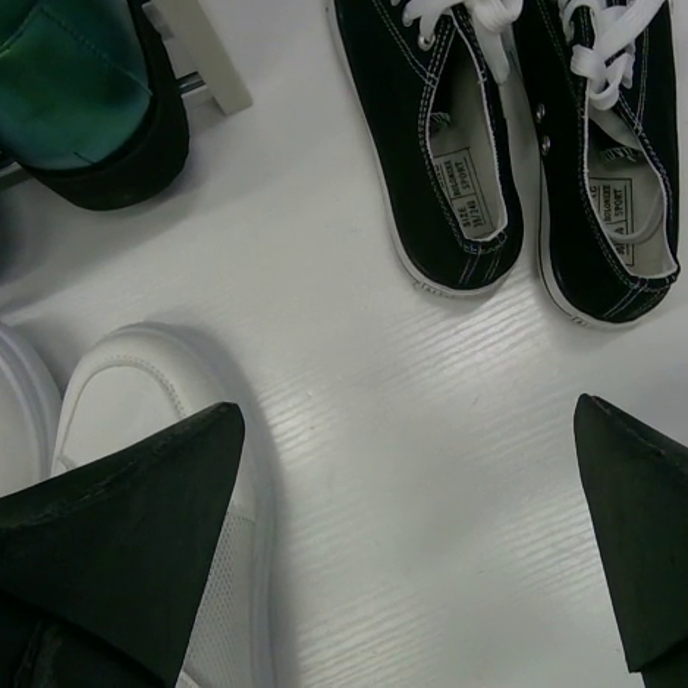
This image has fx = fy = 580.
Operator: Which sideways nudge to the dark shoe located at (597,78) is the risky one with the white sneaker located at (141,380) nearby, right or left from the camera's view?
a. left b. right
Robot: a
Operator: If the photo is trimmed a little at a time from the top, which of the white sneaker located at (141,380) or the dark shoe gets cut off first?
a. the white sneaker b. the dark shoe
Robot: b
Operator: Sweeping across the picture rightward, which of the white sneaker located at (141,380) or the dark shoe gets touched last?
a. the dark shoe b. the white sneaker
Robot: a
Operator: Does a band rising from the image's bottom edge touch the dark shoe before it touches the white sneaker located at (141,380)?
a. no b. yes
Robot: a
